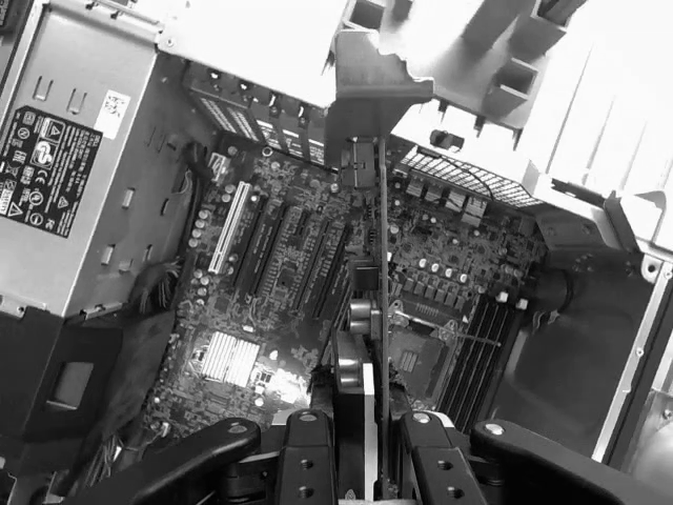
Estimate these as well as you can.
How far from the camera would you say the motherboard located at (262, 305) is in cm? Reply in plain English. Around 38.4 cm.
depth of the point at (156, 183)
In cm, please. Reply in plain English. Close to 29.6 cm.
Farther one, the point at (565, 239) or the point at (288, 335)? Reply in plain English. Probably the point at (288, 335).
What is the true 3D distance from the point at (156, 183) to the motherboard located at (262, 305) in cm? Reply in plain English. Somewhere around 14.5 cm.
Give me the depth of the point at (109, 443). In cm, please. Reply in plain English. About 32.1 cm.
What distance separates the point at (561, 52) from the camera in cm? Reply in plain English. Around 41.3 cm.
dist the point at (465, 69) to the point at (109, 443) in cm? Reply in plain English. It's about 45.6 cm.
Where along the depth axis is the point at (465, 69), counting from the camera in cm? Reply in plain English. Maybe 40.4 cm.
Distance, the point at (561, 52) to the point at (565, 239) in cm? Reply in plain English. My estimate is 22.3 cm.
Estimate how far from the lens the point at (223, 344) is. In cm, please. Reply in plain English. I'd estimate 37.8 cm.
